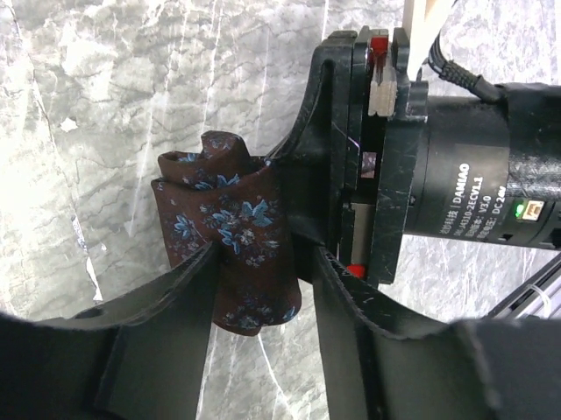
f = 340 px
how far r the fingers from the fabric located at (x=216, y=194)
3.4 cm
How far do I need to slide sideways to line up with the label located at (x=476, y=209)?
right: 7.4 cm
